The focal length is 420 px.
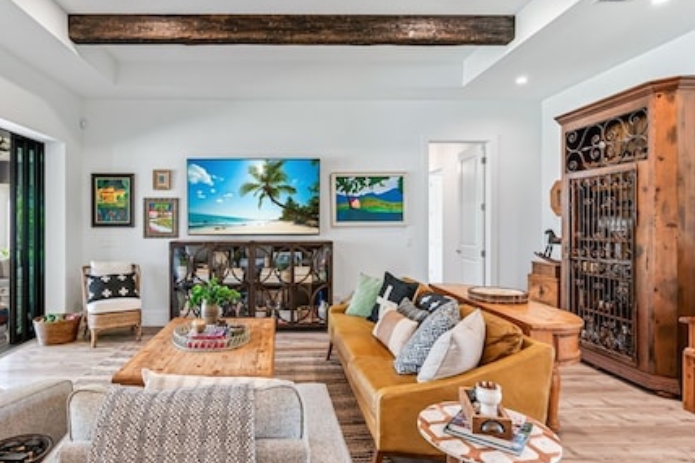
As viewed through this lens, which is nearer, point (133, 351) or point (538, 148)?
point (133, 351)

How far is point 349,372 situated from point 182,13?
3.05m

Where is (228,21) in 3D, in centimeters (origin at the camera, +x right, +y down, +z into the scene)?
(-100, -173, 327)

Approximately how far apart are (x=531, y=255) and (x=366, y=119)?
2.53 m

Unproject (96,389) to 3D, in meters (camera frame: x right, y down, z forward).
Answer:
(-0.71, 0.44, 1.08)

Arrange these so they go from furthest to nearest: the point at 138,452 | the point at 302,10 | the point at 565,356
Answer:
the point at 302,10
the point at 565,356
the point at 138,452

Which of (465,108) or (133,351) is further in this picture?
(465,108)

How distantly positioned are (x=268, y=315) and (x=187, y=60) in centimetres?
289

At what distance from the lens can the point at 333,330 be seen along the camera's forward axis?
3.40 metres

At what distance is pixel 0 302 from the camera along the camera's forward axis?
459 cm

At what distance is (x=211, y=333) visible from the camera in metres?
2.78

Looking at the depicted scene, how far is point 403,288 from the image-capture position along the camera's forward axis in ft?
11.2

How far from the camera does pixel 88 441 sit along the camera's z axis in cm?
100

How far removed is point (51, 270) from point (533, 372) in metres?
4.55

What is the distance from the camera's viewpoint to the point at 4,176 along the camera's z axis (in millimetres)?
6657

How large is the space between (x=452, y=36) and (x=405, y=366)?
275cm

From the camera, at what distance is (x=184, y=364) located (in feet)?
7.75

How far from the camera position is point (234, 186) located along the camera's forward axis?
4698 mm

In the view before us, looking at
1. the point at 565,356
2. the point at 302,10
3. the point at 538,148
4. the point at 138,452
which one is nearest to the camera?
the point at 138,452

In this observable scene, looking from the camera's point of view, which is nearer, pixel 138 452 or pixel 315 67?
pixel 138 452

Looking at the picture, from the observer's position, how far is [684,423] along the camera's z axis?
3.06m

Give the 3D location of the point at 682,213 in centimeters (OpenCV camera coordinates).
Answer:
(234, -14, 343)

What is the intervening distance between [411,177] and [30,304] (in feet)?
14.7
